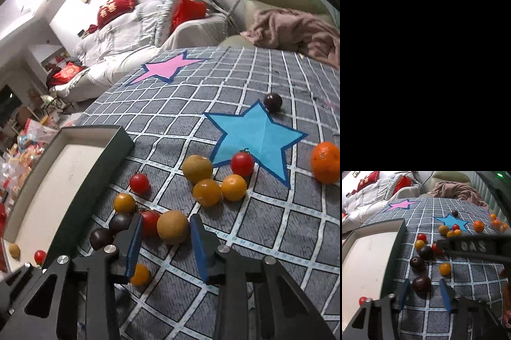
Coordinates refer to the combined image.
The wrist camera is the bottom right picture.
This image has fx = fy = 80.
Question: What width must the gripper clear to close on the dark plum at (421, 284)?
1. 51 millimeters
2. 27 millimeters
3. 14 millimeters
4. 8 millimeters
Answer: 2.

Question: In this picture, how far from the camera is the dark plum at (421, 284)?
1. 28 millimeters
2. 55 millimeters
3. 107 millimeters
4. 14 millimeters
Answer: 3.

